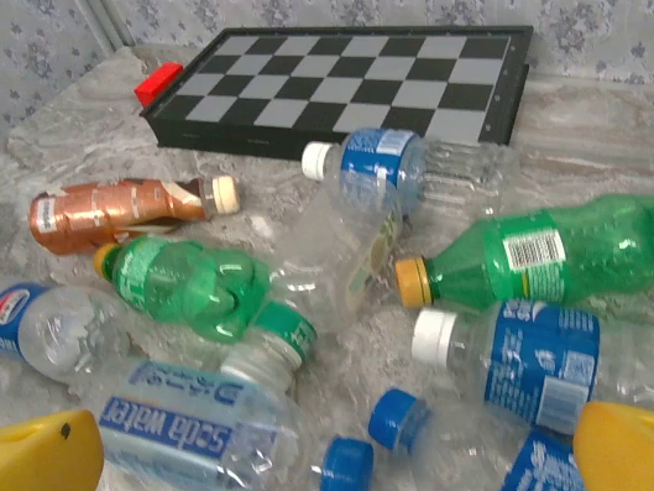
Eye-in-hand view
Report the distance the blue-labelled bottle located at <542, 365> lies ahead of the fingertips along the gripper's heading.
10.8 cm
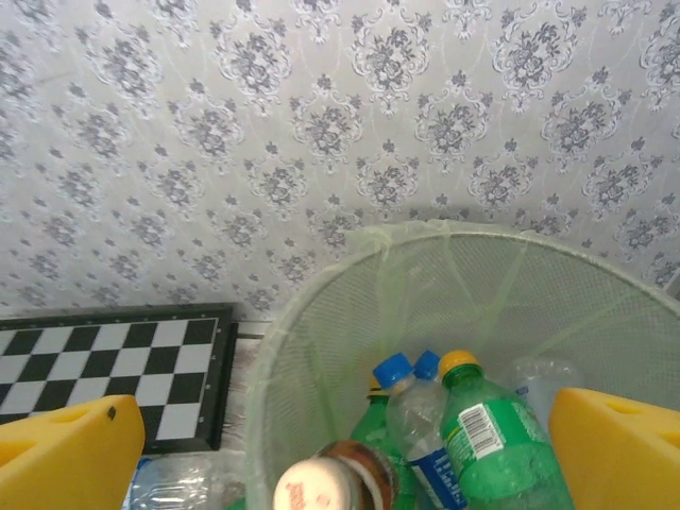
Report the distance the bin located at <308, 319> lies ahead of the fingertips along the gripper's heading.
15.5 cm
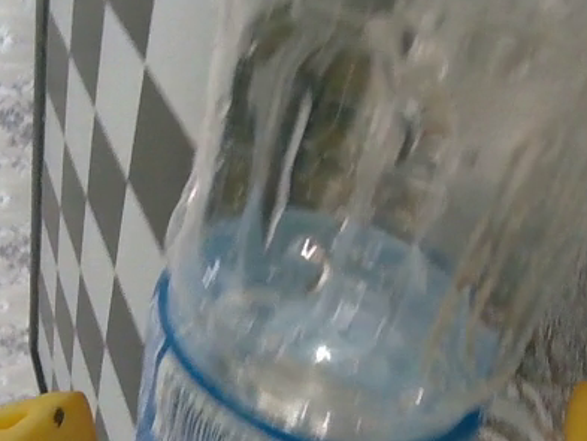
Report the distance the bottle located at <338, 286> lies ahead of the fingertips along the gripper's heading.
0.6 cm
